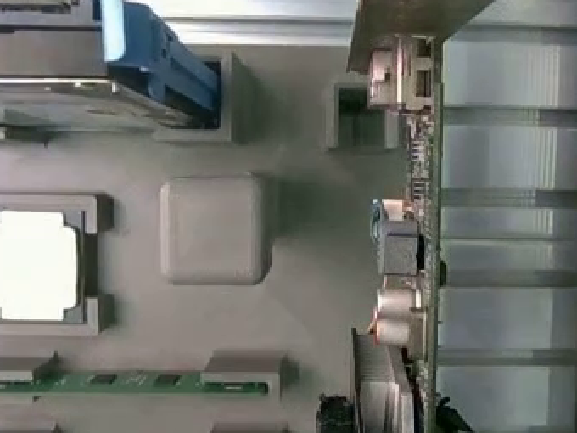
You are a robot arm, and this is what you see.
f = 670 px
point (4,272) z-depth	12 in.
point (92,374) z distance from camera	13 in.
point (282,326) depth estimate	13 in.
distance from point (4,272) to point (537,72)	10 in.
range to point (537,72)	12 in.
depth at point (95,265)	13 in.
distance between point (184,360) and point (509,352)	6 in.
